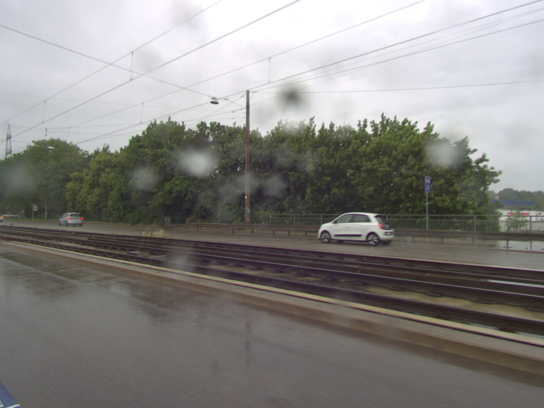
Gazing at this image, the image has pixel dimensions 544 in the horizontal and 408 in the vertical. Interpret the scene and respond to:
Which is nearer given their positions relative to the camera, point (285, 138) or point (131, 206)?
point (285, 138)

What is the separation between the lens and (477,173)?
24.3 m

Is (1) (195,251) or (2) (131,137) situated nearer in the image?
(1) (195,251)

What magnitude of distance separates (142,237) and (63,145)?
66.7 metres

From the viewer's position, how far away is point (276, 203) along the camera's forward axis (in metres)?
31.4

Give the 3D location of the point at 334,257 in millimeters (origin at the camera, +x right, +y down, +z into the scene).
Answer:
(1862, 1567, 10627)

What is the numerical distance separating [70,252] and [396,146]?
69.1ft

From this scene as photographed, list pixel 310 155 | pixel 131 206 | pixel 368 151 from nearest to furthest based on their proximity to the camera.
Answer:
pixel 368 151 < pixel 310 155 < pixel 131 206

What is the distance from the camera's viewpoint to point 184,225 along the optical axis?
3660 centimetres

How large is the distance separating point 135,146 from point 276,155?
2163cm

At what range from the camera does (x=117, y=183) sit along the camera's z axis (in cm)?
4842

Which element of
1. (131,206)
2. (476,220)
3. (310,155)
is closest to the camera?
(476,220)

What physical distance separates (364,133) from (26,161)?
8077 cm

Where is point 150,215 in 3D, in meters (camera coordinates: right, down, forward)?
(-14.17, 1.26, 40.75)

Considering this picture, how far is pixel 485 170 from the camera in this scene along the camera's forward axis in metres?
23.2

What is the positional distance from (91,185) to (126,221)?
15.5m

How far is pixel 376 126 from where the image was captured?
103 feet

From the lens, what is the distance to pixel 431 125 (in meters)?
25.1

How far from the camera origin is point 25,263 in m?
9.22

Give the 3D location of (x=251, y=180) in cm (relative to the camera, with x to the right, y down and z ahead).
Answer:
(-185, -203, 3132)

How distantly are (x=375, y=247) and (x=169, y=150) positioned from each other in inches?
1354

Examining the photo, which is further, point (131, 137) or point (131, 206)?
point (131, 137)

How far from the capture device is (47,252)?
1109 centimetres
